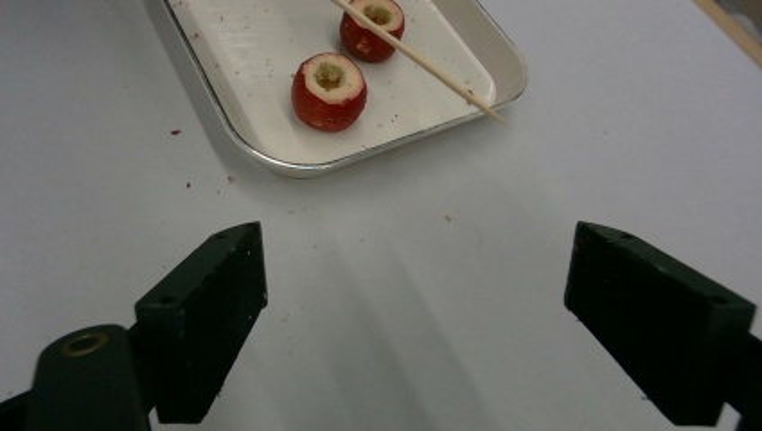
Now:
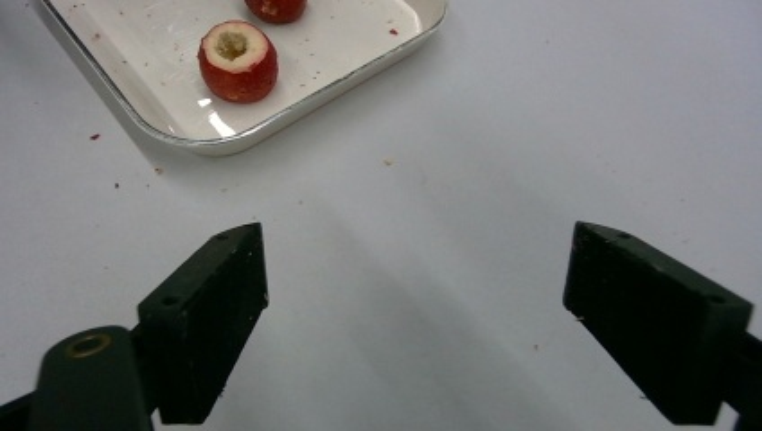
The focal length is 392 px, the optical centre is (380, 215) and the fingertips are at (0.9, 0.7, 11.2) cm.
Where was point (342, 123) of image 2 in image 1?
[410, 170]
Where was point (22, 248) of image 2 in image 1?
[85, 229]
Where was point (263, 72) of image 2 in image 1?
[352, 108]
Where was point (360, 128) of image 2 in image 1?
[426, 179]
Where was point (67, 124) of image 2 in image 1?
[151, 114]
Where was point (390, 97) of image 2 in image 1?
[458, 155]
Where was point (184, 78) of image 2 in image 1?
[270, 93]
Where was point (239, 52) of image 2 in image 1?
[331, 83]
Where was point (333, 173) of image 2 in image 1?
[395, 218]
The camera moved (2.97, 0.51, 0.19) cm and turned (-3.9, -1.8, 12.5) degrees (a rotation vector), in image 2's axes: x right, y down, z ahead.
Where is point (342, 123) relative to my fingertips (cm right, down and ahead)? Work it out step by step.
In image 1: (410, 170)
Lens distortion: small
Without the rotation = (410, 170) rotated by (3.9, 1.8, -12.5) degrees = (409, 136)
Parallax in x = 409 - 342 = 67 px
Pixels from centre = 409 - 380 = 29 px
Depth = (focal length * move right - pixels from centre * move ahead) / parallax = (392 * 2.97 - 29 * 0.19) / 67 = (1164.24 - 5.51) / 67 = 1158.73 / 67 = 17.3 cm
Right of the camera = (x - centre x) * depth / focal length = (342 - 380) * 17.3 / 392 = -1.7 cm
Down from the camera = (y - centre y) * depth / focal length = (123 - 215) * 17.3 / 392 = -4.1 cm
From the fingertips = (right, down, depth) - fingertips = (-1.7, -4.1, 17.3) - (0.9, 0.7, 11.2) = (-2.6, -4.8, 6.1) cm
Is that point where the fingertips would close? no
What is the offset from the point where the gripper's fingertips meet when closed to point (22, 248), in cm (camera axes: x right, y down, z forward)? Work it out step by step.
In image 1: (85, 229)
Lens distortion: small
Without the rotation = (85, 229) rotated by (3.9, 1.8, -12.5) degrees = (112, 263)
Parallax in x = 112 - 22 = 90 px
Pixels from centre = 112 - 380 = -268 px
Depth = (focal length * move right - pixels from centre * move ahead) / parallax = (392 * 2.97 - (-268) * 0.19) / 90 = (1164.24 - (-50.92)) / 90 = 1215.16 / 90 = 13.5 cm
Right of the camera ≈ -12.5 cm
Down from the camera ≈ 1.2 cm
From the fingertips = (right, down, depth) - fingertips = (-12.5, 1.2, 13.5) - (0.9, 0.7, 11.2) = (-13.4, 0.5, 2.3) cm
Is that point where the fingertips would close? no
